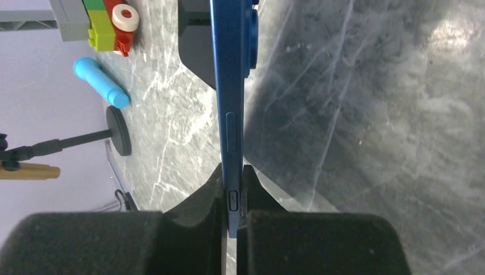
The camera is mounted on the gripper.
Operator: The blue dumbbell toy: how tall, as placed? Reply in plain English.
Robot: Its top is 0.041 m up.
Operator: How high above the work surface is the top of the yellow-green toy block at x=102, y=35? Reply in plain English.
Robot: Its top is 0.049 m up.
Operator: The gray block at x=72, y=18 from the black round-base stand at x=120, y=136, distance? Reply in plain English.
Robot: They're about 0.259 m apart.
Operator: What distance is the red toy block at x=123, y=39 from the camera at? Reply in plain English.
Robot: Roughly 0.282 m.
